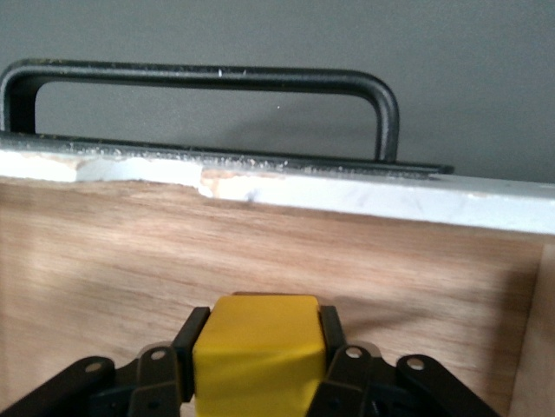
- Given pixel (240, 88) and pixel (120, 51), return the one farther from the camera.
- Pixel (120, 51) is further away.
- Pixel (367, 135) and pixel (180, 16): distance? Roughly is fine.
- roughly 17 cm
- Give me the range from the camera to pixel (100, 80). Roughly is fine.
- It's roughly 13 cm from the lens.
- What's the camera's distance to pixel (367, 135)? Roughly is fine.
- I'd say 26 cm.
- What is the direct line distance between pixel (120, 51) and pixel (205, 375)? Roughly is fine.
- My estimate is 27 cm.
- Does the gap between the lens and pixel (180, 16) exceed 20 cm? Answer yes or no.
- yes
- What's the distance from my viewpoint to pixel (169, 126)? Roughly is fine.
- 28 cm or so.
